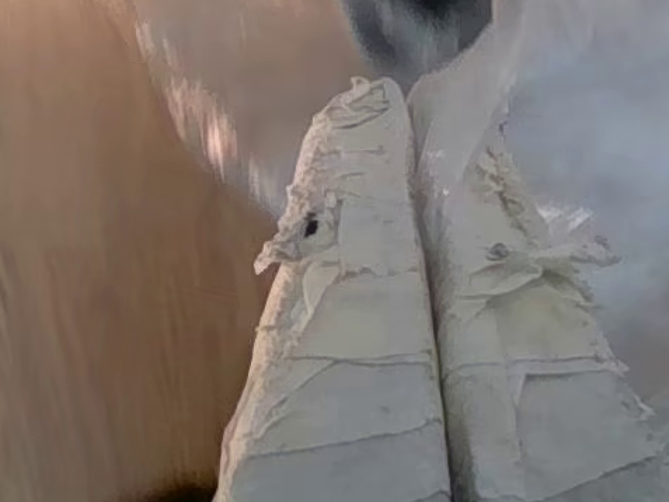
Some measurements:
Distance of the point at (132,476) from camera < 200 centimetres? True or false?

True

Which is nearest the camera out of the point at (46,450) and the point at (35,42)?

Weighing the point at (46,450) against the point at (35,42) for camera distance, the nearer is the point at (35,42).

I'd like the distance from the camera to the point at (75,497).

From the viewpoint of this photo, the point at (75,497) is 101.6 centimetres away.

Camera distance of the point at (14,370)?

The point at (14,370) appears at a camera distance of 100.3 centimetres.

